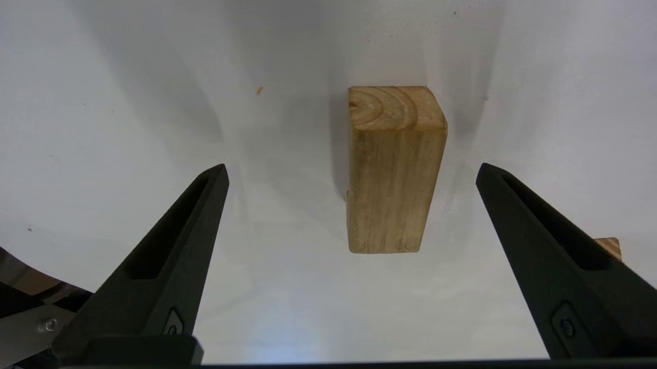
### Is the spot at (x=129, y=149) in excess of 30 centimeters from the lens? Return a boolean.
false

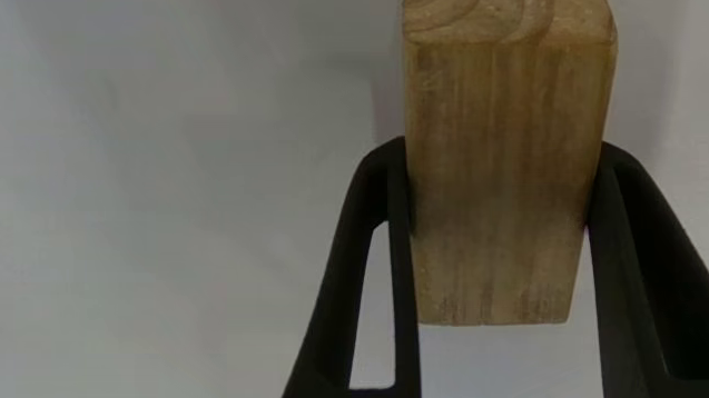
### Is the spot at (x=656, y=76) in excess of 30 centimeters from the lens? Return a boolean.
false

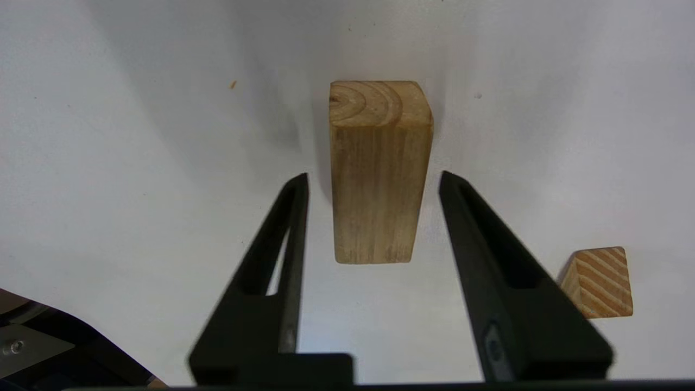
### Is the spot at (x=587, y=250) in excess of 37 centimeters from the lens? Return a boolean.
false

